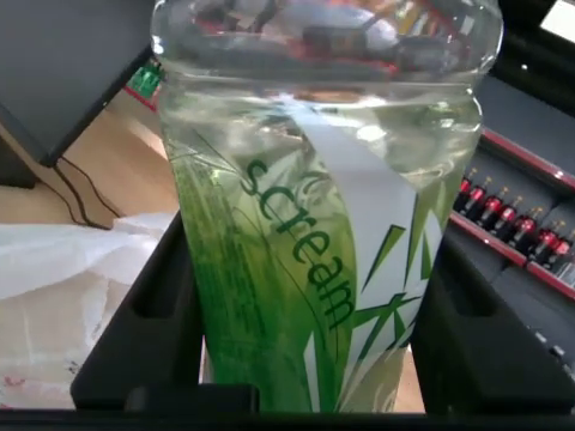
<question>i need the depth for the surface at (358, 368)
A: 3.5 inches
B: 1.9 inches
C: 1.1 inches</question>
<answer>A</answer>
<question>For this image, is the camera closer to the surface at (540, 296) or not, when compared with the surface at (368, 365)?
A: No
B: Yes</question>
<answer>A</answer>
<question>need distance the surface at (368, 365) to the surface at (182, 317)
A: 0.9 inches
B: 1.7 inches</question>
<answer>B</answer>
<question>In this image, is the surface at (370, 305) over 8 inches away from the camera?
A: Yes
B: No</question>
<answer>B</answer>
